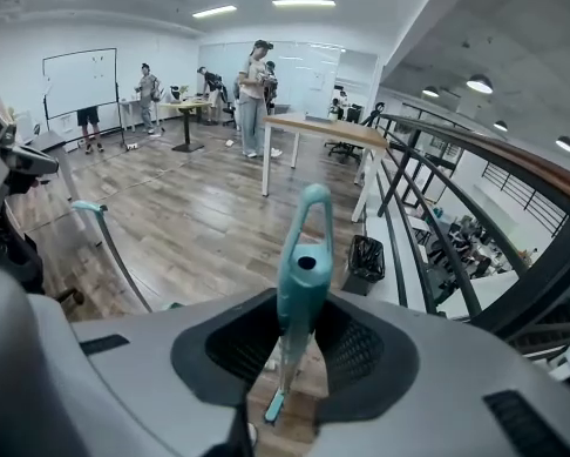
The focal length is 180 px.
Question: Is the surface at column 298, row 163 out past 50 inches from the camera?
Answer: yep

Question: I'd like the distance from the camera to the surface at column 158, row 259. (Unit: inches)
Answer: 41.4 inches or so.

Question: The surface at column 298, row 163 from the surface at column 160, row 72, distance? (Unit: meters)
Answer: About 4.943 meters.

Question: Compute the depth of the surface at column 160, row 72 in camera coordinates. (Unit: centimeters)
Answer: Depth: 322.5 centimeters.

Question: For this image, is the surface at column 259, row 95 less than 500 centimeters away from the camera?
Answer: yep

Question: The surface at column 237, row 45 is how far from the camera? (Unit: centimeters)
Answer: Roughly 333.2 centimeters.

